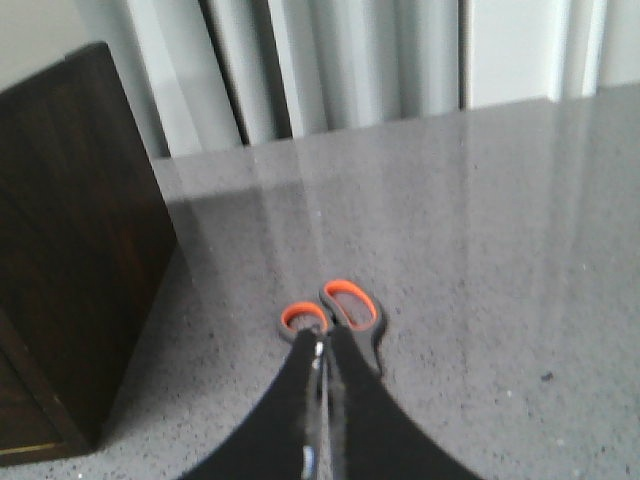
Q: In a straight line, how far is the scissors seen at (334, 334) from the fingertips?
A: Approximately 1.2 centimetres.
